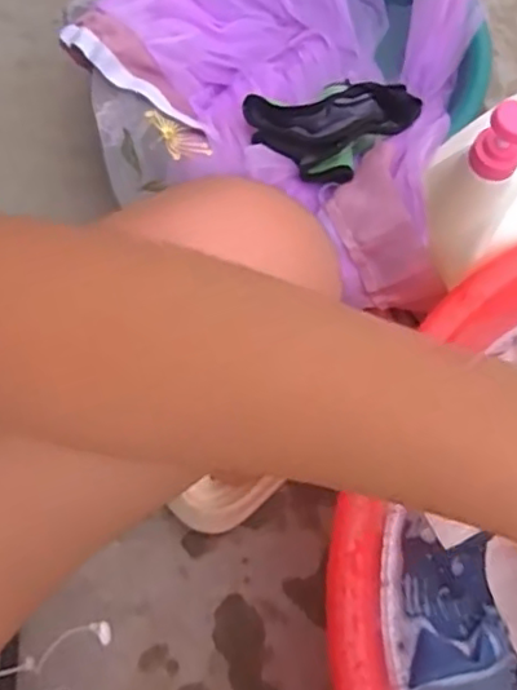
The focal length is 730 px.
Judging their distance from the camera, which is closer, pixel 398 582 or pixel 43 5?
pixel 398 582

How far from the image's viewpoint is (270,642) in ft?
2.23

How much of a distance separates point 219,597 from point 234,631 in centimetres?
3.0

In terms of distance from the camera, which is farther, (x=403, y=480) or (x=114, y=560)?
(x=114, y=560)

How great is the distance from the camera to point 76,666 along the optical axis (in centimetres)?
67.3

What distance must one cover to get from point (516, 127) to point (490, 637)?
1.255 ft

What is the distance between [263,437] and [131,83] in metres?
0.55

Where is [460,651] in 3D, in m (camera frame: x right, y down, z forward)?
(0.153, 0.226, 0.583)

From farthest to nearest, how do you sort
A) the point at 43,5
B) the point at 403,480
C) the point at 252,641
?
the point at 43,5 > the point at 252,641 > the point at 403,480

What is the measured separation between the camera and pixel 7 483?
0.30 m

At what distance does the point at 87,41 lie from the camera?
0.66 m

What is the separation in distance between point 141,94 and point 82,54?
2.86 inches

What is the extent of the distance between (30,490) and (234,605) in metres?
0.42

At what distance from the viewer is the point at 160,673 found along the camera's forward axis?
0.67 meters

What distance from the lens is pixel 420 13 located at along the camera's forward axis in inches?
28.93

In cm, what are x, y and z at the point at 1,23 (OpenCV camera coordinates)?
(-31.3, -39.2, 86.1)

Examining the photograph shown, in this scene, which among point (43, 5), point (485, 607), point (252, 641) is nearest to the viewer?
point (485, 607)

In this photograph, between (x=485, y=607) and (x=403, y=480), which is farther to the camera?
(x=485, y=607)

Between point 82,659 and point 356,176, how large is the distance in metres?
0.47

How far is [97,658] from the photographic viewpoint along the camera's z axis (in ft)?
2.22

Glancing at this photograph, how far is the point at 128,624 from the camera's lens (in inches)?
26.86

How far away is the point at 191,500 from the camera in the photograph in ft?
2.21

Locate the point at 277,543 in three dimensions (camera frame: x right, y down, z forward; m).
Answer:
(0.018, 0.175, 0.697)
